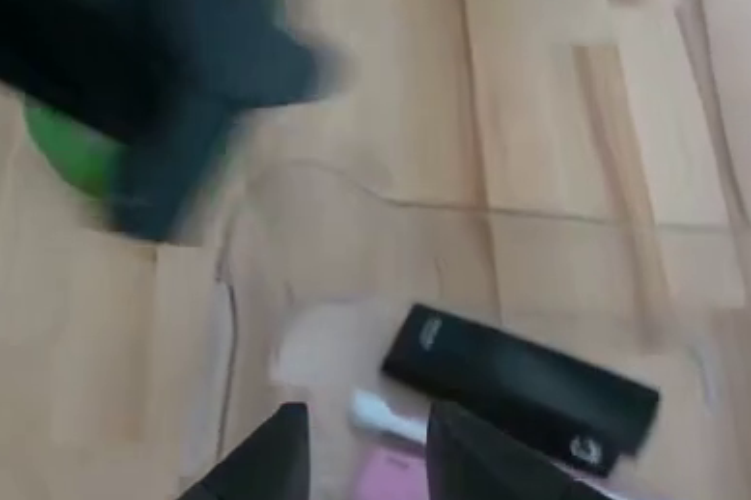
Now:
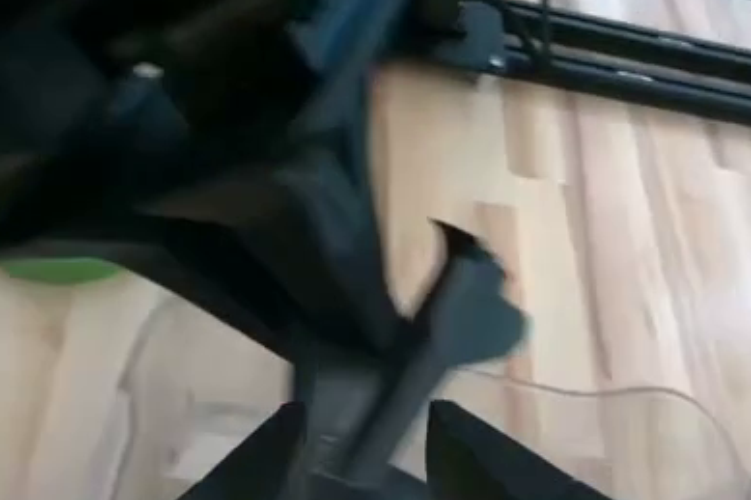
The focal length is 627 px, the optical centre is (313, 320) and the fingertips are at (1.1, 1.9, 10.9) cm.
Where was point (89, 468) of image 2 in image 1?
[200, 368]
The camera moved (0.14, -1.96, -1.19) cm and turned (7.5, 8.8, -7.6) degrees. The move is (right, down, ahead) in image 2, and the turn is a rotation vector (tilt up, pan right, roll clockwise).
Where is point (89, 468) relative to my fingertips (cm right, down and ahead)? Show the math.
Match in image 1: (200, 368)
Lens distortion: small
Corrected for the turn = (200, 368) rotated by (-7.5, -8.8, 7.6) degrees = (83, 433)
Parallax in y = 433 - 468 = -35 px
Pixels from centre = 433 - 320 = 113 px
Depth = (focal length * move down - pixels from centre * move ahead) / parallax = (627 * (-1.96) - 113 * (-1.19)) / (-35) = (-1228.92 - (-134.47)) / (-35) = -1094.45 / (-35) = 31.3 cm
Right of the camera = (x - centre x) * depth / focal length = (89 - 313) * 31.3 / 627 = -11.2 cm
Down from the camera = (y - centre y) * depth / focal length = (468 - 320) * 31.3 / 627 = 7.4 cm
Offset = (right, down, depth) - fingertips = (-11.2, 7.4, 31.3) - (1.1, 1.9, 10.9) = (-12.3, 5.5, 20.4) cm
Would closing now pinch that exact spot? no
